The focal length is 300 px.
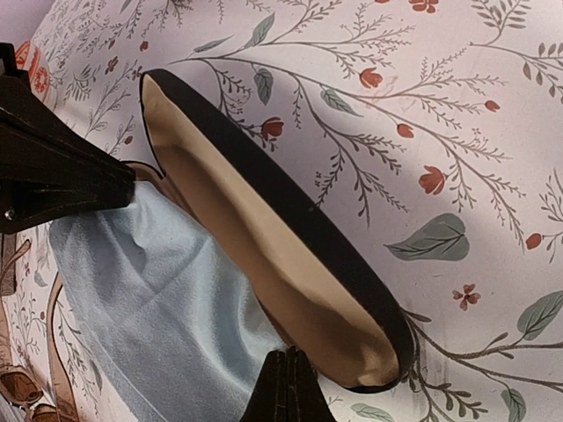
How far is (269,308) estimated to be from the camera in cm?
11.6

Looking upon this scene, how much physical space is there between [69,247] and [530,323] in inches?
7.80

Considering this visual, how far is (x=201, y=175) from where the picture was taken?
0.409 feet

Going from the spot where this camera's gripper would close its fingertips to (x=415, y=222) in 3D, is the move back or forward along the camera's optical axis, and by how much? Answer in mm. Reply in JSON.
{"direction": "forward", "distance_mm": 19}

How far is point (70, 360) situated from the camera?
176 mm

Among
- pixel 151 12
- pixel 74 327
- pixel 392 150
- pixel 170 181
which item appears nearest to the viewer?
pixel 392 150

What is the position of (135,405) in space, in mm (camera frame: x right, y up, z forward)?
(-54, -73, 85)

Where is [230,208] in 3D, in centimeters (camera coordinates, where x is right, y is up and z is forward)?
(-2.1, 0.0, 12.0)

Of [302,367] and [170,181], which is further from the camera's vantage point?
[170,181]

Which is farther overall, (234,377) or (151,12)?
(151,12)

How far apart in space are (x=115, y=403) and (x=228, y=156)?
7.61 inches

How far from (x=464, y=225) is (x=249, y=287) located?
8.8cm

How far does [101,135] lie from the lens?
191 mm

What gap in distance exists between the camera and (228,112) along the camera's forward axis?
15.2cm

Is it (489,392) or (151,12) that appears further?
(151,12)

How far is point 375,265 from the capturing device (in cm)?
11.6

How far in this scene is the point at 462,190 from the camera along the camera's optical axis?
107 mm

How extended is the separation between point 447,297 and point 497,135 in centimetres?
7.2

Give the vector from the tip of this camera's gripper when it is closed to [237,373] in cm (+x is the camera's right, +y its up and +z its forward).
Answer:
(-1.7, -0.6, 0.2)

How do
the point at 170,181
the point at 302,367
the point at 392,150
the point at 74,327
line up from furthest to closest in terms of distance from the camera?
the point at 74,327
the point at 170,181
the point at 392,150
the point at 302,367

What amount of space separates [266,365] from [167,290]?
4.9 centimetres

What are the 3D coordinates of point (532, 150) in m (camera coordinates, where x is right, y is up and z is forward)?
(0.108, 0.025, 0.097)

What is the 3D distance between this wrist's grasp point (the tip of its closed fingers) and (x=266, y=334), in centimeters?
1.2

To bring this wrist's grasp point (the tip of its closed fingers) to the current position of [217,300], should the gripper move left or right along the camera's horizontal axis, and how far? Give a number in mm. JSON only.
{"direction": "left", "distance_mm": 25}

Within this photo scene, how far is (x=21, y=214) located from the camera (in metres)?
0.104

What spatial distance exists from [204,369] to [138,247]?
5.7 cm

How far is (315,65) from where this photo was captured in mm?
138
